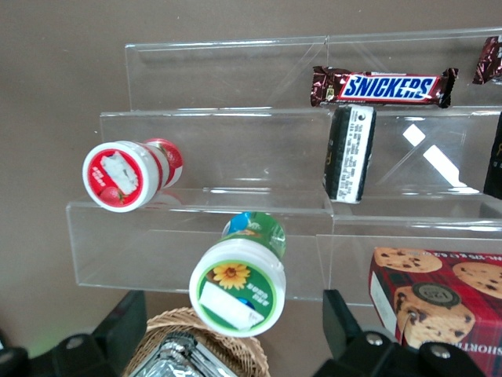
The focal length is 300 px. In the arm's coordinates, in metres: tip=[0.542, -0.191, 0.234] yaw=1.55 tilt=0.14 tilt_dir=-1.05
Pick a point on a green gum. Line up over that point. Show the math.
Green gum: at (238, 284)
Going straight down, the gripper lands at: (239, 282)
Gap right in the image ≈ 0.000 m
Gap up in the image ≈ -0.001 m
Image right, in the arm's axes = (cos(yaw), sin(yaw)) = (cos(1.55), sin(1.55)) = (0.021, 1.000)
Image up, in the arm's axes = (-sin(yaw), cos(yaw)) = (-1.000, 0.021)
Move = gap right * image right + gap up * image up = 0.000 * (0.021, 1.000) + (-0.001) * (-1.000, 0.021) = (0.001, 0.000) m
New position = tip + move = (0.542, -0.191) + (0.001, 0.000) = (0.543, -0.191) m
Distance to move = sqrt(0.001^2 + 0.000^2) = 0.001 m
Lined up already (within 0.02 m)? 0.001 < 0.02, so yes
